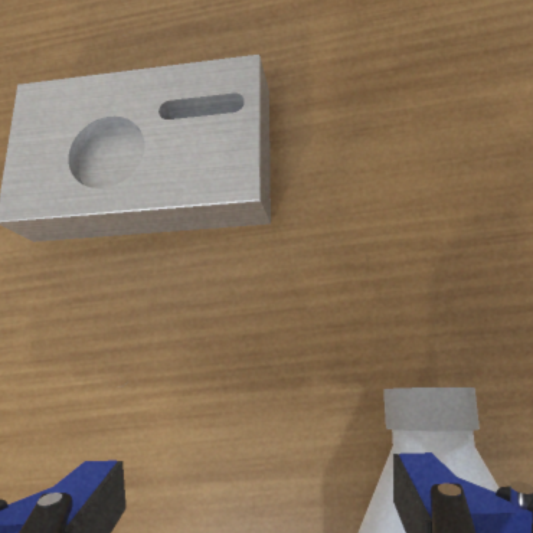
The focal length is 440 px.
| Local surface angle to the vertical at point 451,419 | 75 deg |
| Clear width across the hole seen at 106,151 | 37 mm |
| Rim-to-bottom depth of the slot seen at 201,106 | 10 mm |
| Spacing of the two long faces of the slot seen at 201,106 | 10 mm |
